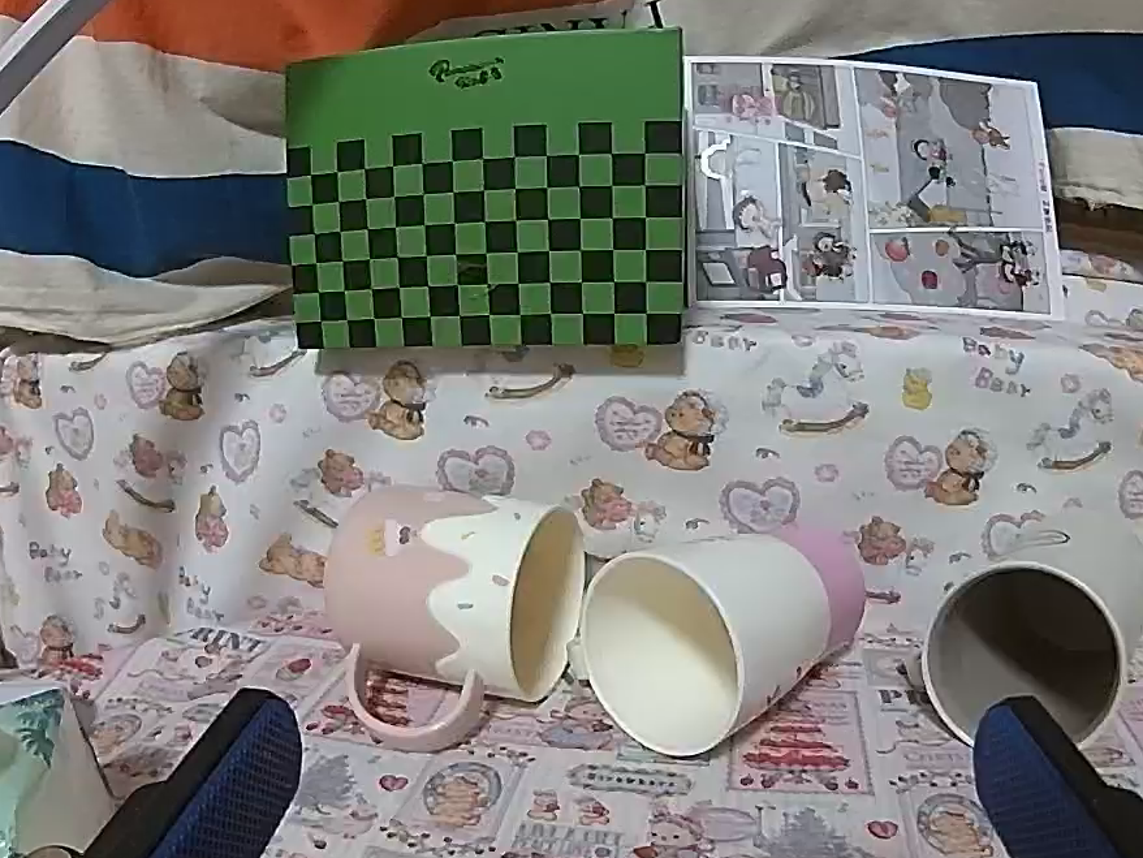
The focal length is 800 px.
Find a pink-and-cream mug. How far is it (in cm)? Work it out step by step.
Pixel: (443, 586)
Edges: (437, 748), (463, 494)
Apparent size = √((463 − 437)² + (748 − 494)²) = 255 px
Physical size ≈ 10.0 cm
Depth = focal length × physical size ÷ apparent size = 800 × 10.0 ÷ 255 = 31.4 cm
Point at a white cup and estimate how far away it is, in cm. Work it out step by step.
Pixel: (689, 639)
Edges: (585, 668), (860, 619)
Apparent size = √((860 − 585)² + (668 − 619)²) = 279 px
Physical size ≈ 11.7 cm
Depth = focal length × physical size ÷ apparent size = 800 × 11.7 ÷ 279 = 33.5 cm
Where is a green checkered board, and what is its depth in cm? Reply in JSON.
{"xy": [516, 233], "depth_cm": 31.6}
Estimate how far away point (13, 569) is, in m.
0.388
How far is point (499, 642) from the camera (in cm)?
28.9
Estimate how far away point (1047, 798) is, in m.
0.083
